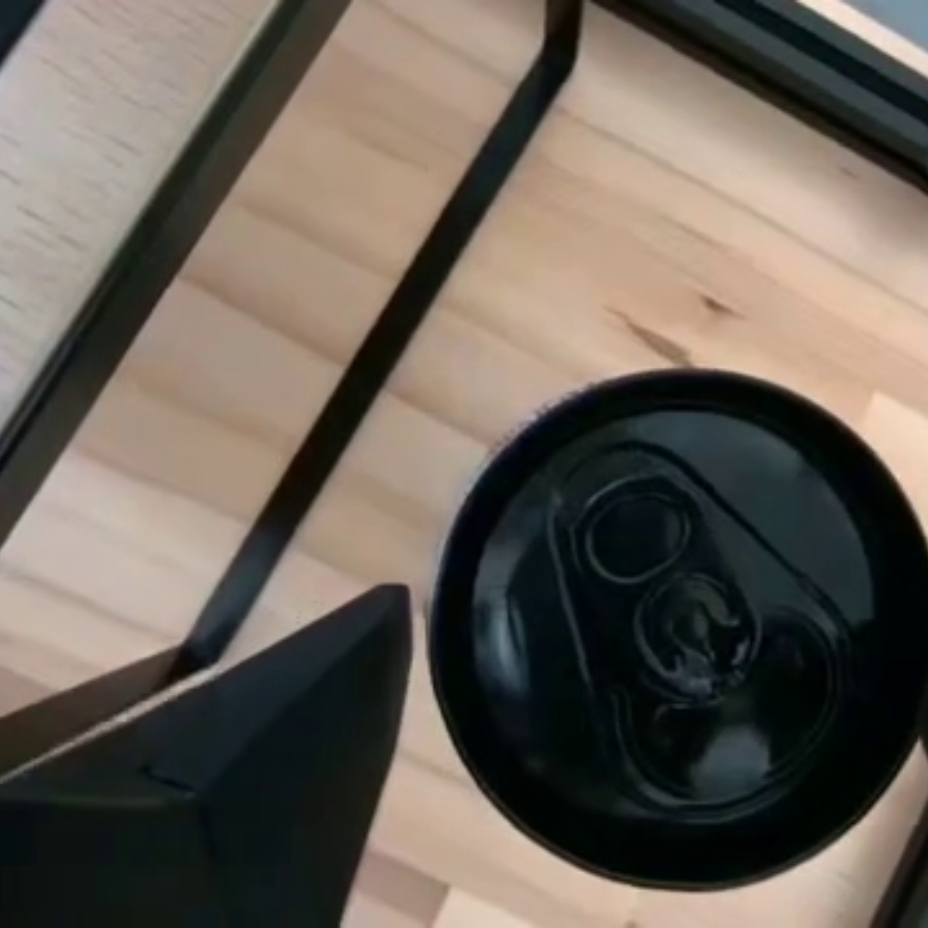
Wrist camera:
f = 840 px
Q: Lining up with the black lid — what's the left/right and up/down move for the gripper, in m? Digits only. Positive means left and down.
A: -0.002, -0.006
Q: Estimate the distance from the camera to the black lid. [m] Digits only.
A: 0.099
